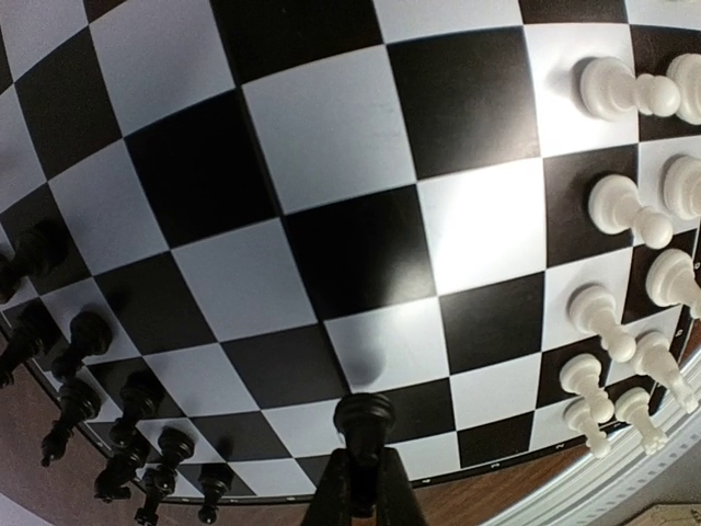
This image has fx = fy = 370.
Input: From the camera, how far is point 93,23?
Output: 5.8 cm
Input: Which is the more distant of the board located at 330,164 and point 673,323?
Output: Point 673,323
